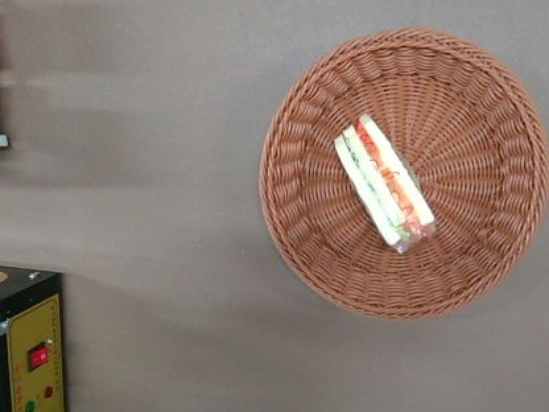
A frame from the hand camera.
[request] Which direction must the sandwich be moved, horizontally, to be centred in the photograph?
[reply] left
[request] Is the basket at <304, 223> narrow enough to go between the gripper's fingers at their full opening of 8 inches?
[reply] nope
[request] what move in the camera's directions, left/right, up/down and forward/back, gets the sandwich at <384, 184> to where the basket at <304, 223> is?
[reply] left 3.2 inches / down 1.2 inches / forward 3.4 inches
